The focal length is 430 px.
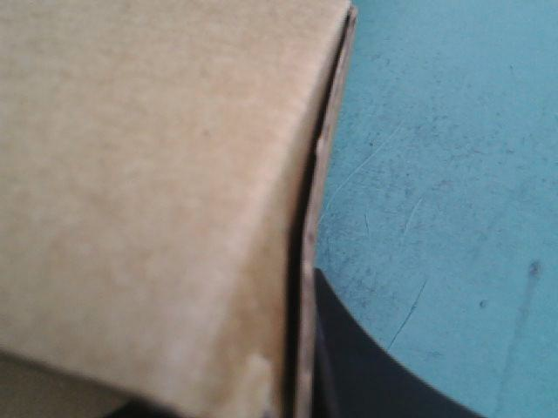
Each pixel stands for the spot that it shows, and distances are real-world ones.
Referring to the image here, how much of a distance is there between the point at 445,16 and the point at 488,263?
187mm

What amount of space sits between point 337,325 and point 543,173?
0.24m

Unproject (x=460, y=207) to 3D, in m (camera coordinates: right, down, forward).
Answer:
(0.111, 0.012, 0.263)

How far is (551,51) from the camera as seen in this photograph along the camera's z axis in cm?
30.6

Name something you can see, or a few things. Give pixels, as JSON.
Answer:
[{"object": "board", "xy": [149, 174]}]

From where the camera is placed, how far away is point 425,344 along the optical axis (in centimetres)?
23.3

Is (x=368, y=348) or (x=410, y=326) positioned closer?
(x=368, y=348)

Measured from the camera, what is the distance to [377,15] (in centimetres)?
32.9

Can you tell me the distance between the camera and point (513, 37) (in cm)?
31.4

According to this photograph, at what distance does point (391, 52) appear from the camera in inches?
12.36

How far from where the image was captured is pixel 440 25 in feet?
1.05

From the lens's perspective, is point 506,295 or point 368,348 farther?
point 506,295

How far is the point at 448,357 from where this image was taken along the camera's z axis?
229 millimetres

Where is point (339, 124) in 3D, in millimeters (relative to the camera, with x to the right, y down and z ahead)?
(42, -43, 292)

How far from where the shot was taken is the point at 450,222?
259mm

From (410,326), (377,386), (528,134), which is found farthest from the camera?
(528,134)

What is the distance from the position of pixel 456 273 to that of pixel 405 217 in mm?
42

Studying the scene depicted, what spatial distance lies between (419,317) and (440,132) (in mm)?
121
